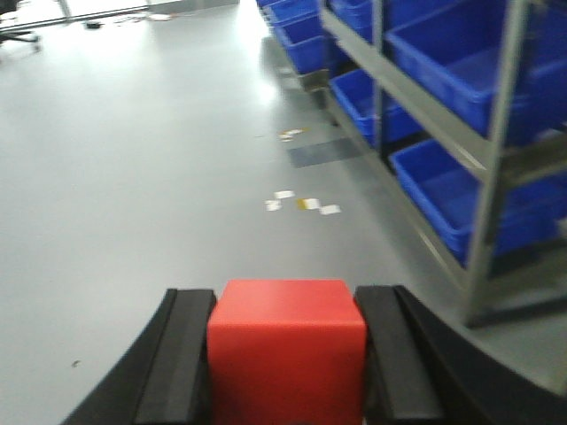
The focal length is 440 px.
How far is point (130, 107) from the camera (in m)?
2.130
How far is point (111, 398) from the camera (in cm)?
7.5
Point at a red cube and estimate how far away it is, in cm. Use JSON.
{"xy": [286, 340], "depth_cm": 9.5}
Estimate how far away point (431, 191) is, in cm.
177.2
